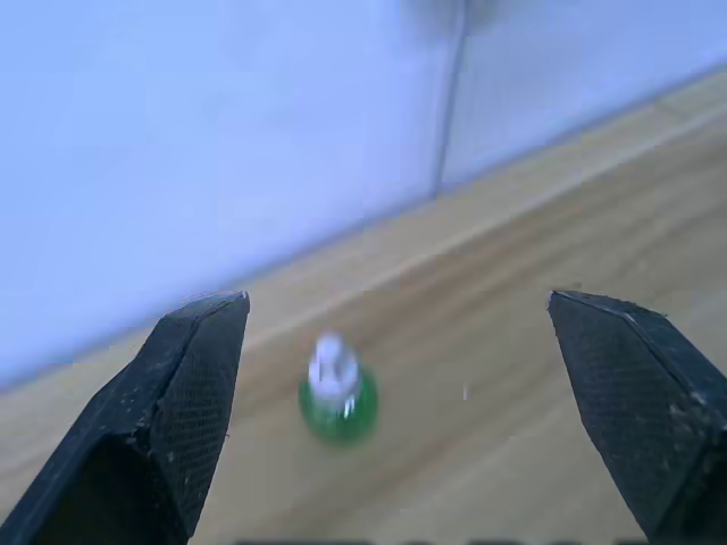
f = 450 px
what depth is the spot at pixel column 600, row 335 at
[A] 5.3 cm [B] 8.3 cm
Answer: [B] 8.3 cm
Is the spot at pixel column 659, row 152 set back farther from the camera than the spot at pixel column 616, row 260?
[A] Yes [B] No
Answer: [A] Yes
camera to the spot at pixel column 374, row 246 distance pls
[A] 36.6 cm [B] 69.5 cm
Answer: [A] 36.6 cm
Find the distance between the spot at pixel column 379, row 308 and the camera.
[A] 16.4 cm [B] 32.9 cm [C] 8.2 cm
Answer: [B] 32.9 cm
How far does the camera sit from the spot at pixel column 645, row 271?
[A] 23.6 cm [B] 33.4 cm [C] 47.4 cm
Answer: [B] 33.4 cm
Checking: how far is the spot at pixel column 529, row 219 from my camera right now?
[A] 37.7 cm [B] 63.8 cm [C] 22.2 cm
Answer: [A] 37.7 cm
